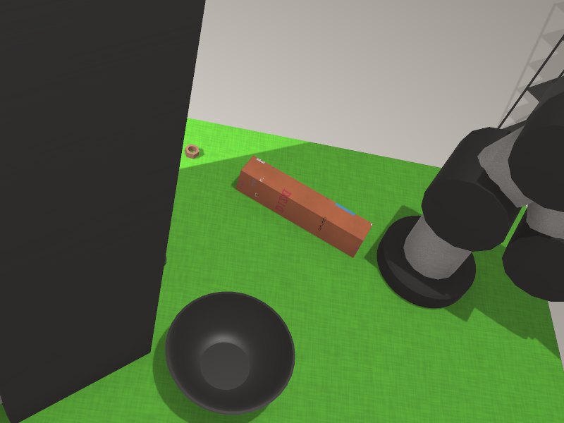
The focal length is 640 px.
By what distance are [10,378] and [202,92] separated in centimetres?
174.2

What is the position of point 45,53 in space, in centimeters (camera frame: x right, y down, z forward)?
(-12.7, -8.5, 34.6)

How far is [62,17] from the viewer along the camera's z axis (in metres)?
0.335

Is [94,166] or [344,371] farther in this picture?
[344,371]

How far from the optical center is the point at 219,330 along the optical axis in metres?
0.819

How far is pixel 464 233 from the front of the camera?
79.5 cm

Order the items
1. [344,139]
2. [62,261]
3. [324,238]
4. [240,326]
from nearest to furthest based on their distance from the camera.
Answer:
[62,261]
[240,326]
[324,238]
[344,139]

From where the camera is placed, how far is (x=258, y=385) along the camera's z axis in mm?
785

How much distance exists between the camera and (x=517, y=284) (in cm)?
85.7

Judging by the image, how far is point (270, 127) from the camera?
7.322 feet

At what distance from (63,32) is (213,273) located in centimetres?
56.3

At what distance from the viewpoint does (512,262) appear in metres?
0.839

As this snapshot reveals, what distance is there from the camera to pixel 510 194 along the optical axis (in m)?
0.745

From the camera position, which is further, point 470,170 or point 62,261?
point 470,170

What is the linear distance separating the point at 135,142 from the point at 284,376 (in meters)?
0.414

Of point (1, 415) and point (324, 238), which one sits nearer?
point (1, 415)

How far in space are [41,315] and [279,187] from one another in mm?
442

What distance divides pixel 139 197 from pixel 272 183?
1.421 feet

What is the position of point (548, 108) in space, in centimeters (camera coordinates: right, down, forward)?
(28.0, -10.8, 67.8)

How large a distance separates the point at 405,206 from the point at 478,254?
0.134 m

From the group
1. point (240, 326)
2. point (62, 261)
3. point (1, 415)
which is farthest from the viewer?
point (240, 326)

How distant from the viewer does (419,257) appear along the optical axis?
0.894 meters

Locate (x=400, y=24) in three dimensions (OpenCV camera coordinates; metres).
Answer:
(0.511, -0.805, 2.773)
